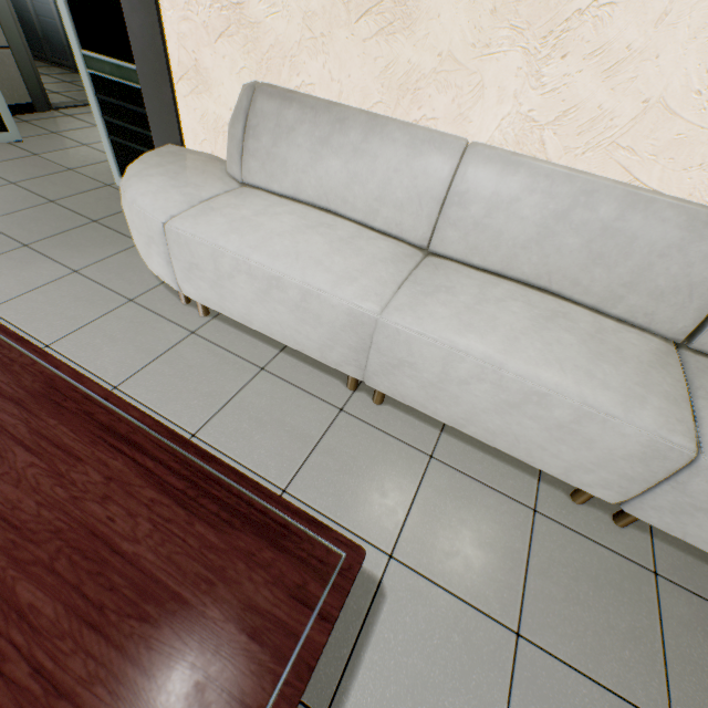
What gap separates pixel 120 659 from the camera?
69 cm

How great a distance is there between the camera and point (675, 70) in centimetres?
131

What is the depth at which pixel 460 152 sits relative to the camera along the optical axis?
1.64 m

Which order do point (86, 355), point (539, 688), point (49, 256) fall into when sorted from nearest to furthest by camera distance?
point (539, 688) → point (86, 355) → point (49, 256)

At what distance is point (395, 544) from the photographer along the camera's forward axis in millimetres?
1411

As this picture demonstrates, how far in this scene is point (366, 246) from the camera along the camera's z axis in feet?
5.82

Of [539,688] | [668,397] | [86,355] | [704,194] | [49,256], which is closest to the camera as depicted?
[539,688]

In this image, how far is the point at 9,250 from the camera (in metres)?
2.38

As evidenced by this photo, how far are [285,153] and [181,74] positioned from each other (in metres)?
1.04

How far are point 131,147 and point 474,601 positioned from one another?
3.84 m

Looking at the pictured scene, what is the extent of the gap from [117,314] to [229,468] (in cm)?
162

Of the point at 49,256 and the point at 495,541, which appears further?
the point at 49,256

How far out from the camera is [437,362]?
146cm

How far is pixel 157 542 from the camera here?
2.75ft

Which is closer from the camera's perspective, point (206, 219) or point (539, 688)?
point (539, 688)

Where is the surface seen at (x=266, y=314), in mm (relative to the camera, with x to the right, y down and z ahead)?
(-444, -198, 1787)

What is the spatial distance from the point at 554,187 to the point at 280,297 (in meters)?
1.30

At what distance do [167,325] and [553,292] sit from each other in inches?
82.2

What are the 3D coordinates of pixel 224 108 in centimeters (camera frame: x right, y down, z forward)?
(-82, -155, 225)

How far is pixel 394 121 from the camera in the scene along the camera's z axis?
1.73 m

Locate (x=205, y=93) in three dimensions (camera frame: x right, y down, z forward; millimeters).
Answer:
(-943, -1652, 2244)

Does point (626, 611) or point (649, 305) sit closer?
point (626, 611)

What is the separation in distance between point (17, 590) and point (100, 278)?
2078 millimetres
